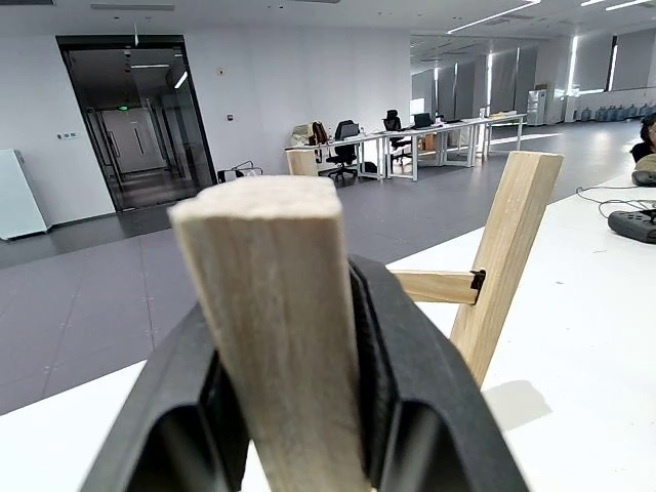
From the viewpoint of this photo, pixel column 608, row 239 is 24.1 inches away.
The distance between the lens and pixel column 251, row 415 is 2.5 inches.
The Euclidean distance from pixel column 31, row 458 to pixel column 608, row 239 measures 36.8 inches.
Along the camera's viewing axis, pixel column 626, row 343 is 13.6 inches out.
The estimated depth of pixel column 636, row 353 from the camera is 13.1 inches.
When pixel column 534, row 205 and pixel column 265, row 443 are compared by distance to the camera, the closer is pixel column 265, row 443.
